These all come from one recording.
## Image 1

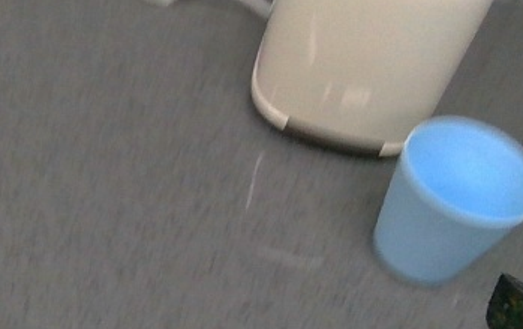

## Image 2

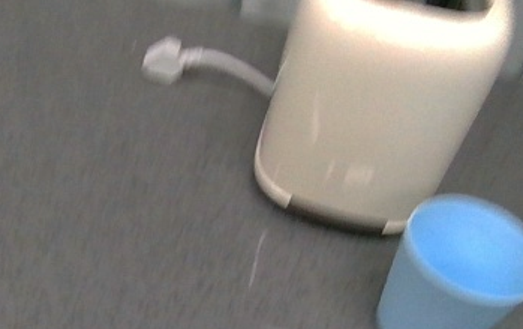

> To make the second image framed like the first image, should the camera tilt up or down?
down
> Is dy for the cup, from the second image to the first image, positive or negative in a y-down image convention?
negative
